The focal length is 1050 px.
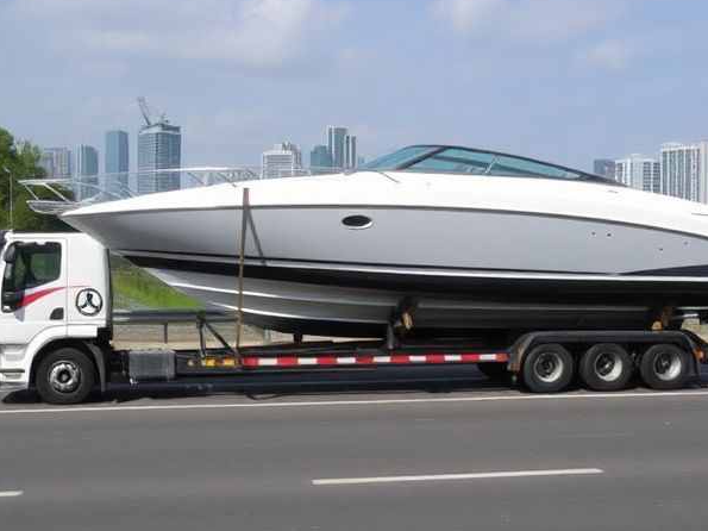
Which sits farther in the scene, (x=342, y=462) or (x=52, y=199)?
(x=52, y=199)

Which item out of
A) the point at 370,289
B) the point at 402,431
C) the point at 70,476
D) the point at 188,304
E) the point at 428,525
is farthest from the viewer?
the point at 188,304

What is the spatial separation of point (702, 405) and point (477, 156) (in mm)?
4152

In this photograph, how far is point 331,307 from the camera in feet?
43.2

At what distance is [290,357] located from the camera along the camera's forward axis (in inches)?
505

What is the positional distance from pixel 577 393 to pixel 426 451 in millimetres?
4686

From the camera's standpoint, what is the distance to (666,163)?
57.1ft

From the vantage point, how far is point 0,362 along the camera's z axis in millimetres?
12201

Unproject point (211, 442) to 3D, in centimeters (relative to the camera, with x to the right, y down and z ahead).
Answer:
(-137, 170, 1012)

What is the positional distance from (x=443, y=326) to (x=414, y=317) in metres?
0.55

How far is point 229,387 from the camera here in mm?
14311

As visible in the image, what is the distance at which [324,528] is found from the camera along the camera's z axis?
22.8 feet

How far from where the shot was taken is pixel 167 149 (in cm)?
1442

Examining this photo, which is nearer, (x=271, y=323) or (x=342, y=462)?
(x=342, y=462)

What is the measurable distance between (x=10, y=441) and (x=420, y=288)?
205 inches

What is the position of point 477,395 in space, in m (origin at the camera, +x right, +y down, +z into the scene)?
(1.61, 1.69, 13.55)

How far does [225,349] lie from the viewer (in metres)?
12.8

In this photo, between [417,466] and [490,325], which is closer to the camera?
[417,466]

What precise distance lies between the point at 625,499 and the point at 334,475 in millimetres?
2332

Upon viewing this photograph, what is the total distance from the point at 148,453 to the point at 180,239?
11.5 feet

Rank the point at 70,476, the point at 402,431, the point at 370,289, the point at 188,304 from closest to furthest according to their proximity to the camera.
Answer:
the point at 70,476 → the point at 402,431 → the point at 370,289 → the point at 188,304

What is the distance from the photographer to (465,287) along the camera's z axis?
1305 cm

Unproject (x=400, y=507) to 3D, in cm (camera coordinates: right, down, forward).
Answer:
(33, 173, 747)
